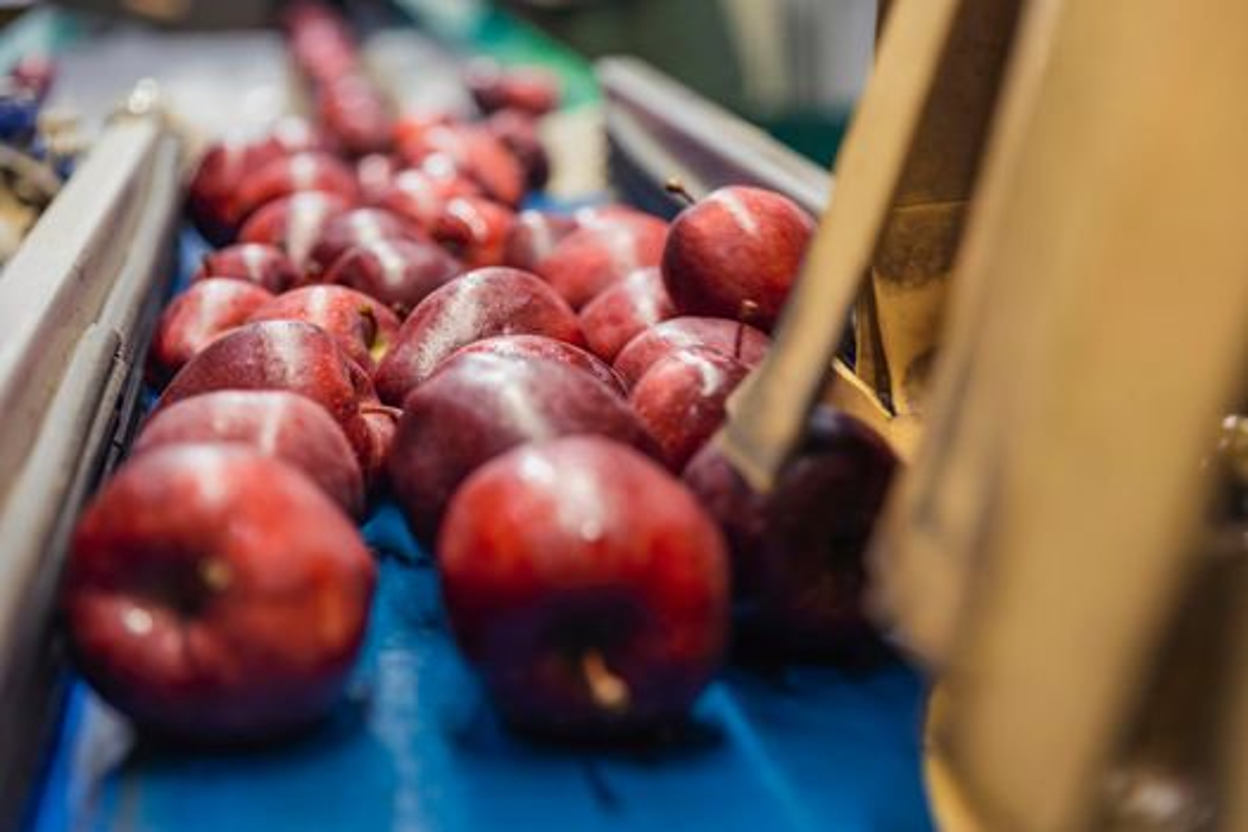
The red apple at (x=217, y=595) is approximately 0.075 meters in width.
The red apple at (x=217, y=595) sits 0.515 meters from the camera.
